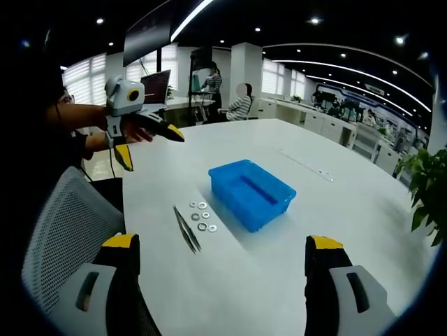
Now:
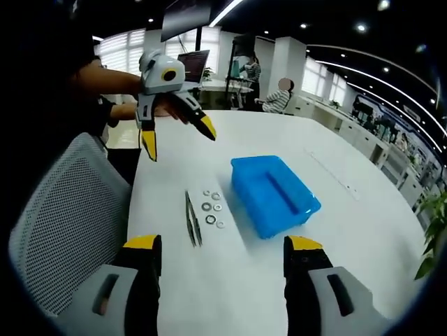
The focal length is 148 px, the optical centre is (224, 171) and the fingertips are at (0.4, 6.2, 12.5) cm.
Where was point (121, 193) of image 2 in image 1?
[116, 221]
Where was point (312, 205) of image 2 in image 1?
[288, 194]
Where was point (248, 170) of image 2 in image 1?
[225, 177]
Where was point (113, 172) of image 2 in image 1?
[104, 202]
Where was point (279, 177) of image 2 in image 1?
[253, 177]
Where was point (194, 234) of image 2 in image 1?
[192, 242]
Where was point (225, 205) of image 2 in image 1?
[212, 211]
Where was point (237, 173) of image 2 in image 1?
[215, 182]
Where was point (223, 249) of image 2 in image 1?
[220, 249]
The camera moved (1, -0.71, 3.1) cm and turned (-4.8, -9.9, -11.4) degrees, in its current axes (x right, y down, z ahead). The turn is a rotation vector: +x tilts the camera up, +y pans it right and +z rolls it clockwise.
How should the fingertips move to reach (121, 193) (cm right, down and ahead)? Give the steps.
Same point in image 1: (116, 221)
Lens distortion: too large to triangulate
Estimated depth ~ 24.8 cm
Right of the camera ~ -21.1 cm
Down from the camera ~ 4.6 cm
Offset = (right, down, depth) - fingertips = (-21.1, 4.6, 24.8) - (0.4, 6.2, 12.5) = (-21.5, -1.6, 12.3) cm
Between the fingers? no
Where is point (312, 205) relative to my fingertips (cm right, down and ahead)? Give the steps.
Same point in image 1: (288, 194)
Lens distortion: too large to triangulate
Estimated depth ~ 23.6 cm
Right of the camera ~ 16.5 cm
Down from the camera ~ 6.4 cm
Offset = (right, down, depth) - fingertips = (16.5, 6.4, 23.6) - (0.4, 6.2, 12.5) = (16.1, 0.2, 11.1) cm
Between the fingers? no
